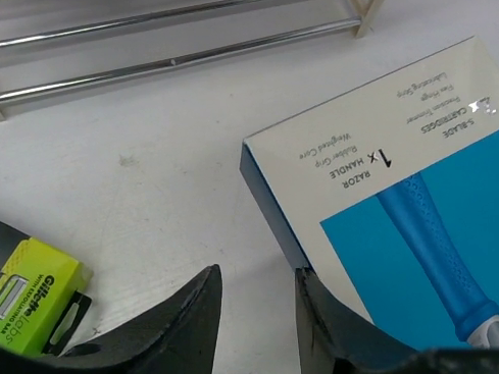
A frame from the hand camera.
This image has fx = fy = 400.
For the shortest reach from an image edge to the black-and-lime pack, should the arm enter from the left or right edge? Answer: left
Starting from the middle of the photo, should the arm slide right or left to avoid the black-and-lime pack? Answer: right
